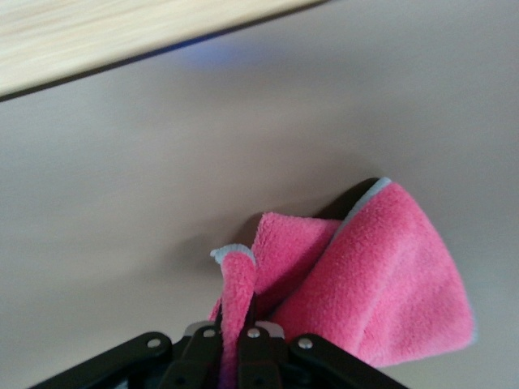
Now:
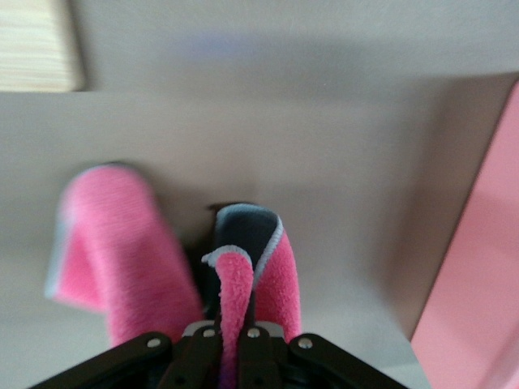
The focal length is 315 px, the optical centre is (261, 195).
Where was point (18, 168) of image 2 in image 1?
[278, 128]
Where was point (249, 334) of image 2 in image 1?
on the gripper
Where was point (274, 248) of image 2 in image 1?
moved
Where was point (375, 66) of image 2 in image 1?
out of view
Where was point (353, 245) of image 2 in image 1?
out of view
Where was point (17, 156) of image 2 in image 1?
[278, 112]
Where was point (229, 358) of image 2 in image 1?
on the gripper
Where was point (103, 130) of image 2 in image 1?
[376, 46]
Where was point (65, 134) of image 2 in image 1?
[332, 65]
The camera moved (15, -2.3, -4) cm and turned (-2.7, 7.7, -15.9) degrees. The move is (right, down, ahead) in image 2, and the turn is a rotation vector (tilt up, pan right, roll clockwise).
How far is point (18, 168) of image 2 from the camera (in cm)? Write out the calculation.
Match in image 1: (278, 128)
Lens distortion: small
Corrected for the turn = (278, 128) rotated by (2.7, -7.7, 15.9) degrees = (256, 114)
Shift in x = 256 - 18 = 238 px
Pixels from centre = 256 - 261 = -5 px
Depth = (focal length * move right - pixels from centre * move ahead) / shift = (315 * 15 - (-5) * (-4)) / 238 = (4725 - 20) / 238 = 4705 / 238 = 19.8 cm
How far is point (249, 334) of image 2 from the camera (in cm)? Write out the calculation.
Match in image 1: it moves with the camera, so can't triangulate
Depth: about 11.7 cm
